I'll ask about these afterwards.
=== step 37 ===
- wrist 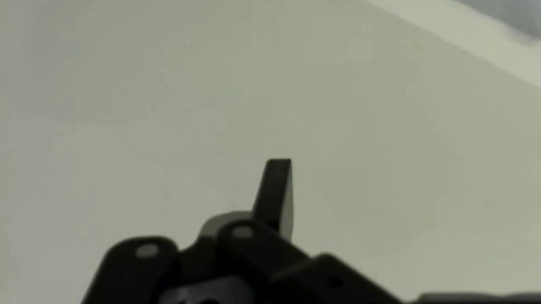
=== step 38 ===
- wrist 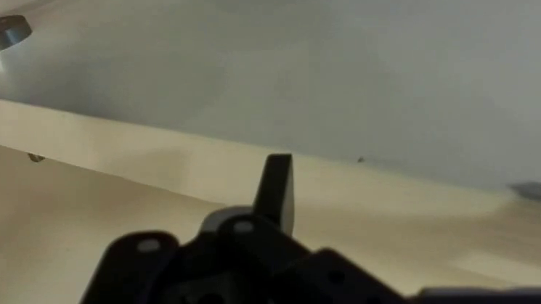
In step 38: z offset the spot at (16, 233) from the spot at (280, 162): 42.9 cm
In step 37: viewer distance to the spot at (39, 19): 46.0 cm
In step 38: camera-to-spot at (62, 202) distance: 59.7 cm
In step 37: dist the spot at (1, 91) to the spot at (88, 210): 12.7 cm
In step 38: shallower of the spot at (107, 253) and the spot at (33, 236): the spot at (107, 253)
